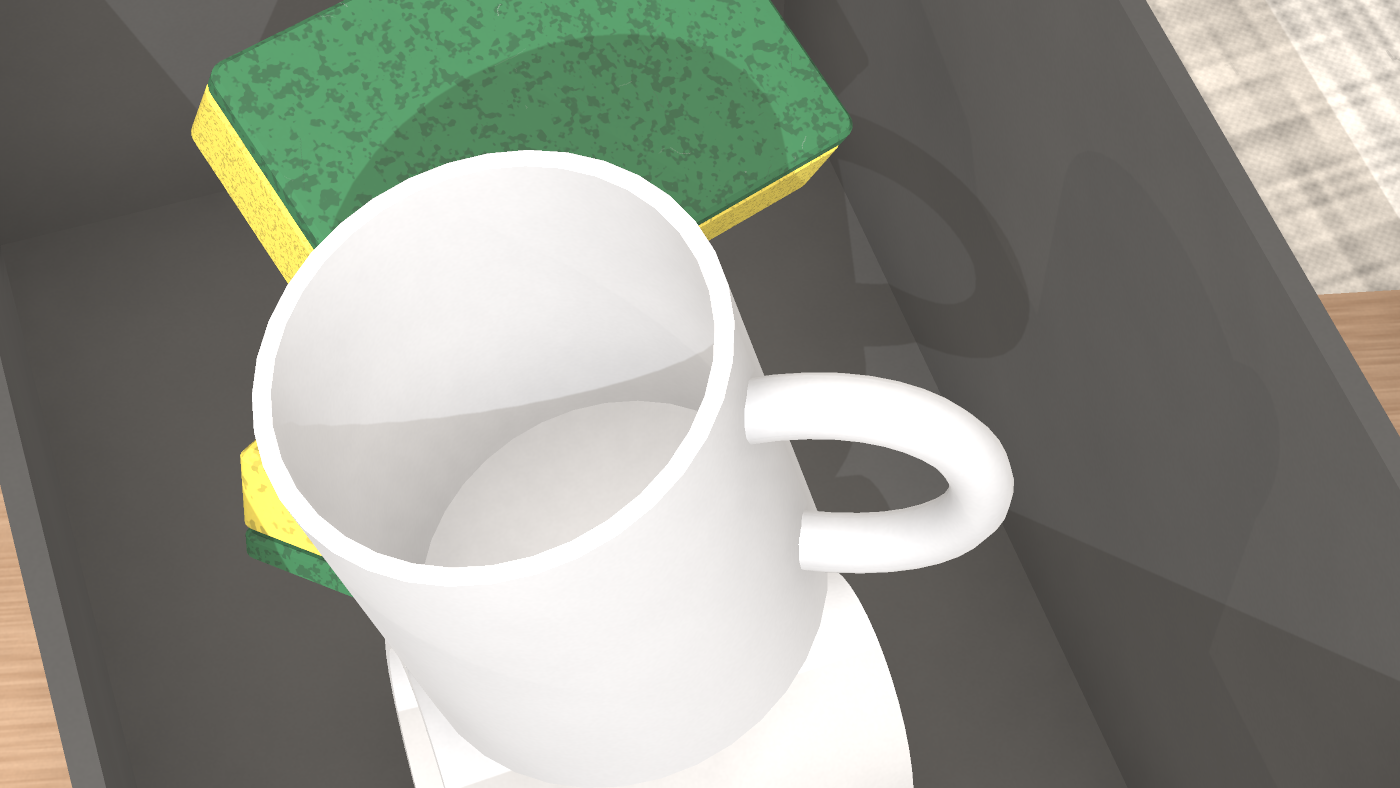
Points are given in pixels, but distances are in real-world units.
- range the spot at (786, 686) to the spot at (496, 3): 14.6 centimeters.
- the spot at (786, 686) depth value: 46.6 centimeters.
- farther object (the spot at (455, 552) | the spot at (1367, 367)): The spot at (1367, 367).
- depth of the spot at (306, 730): 57.3 centimeters.
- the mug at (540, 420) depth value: 49.7 centimeters.
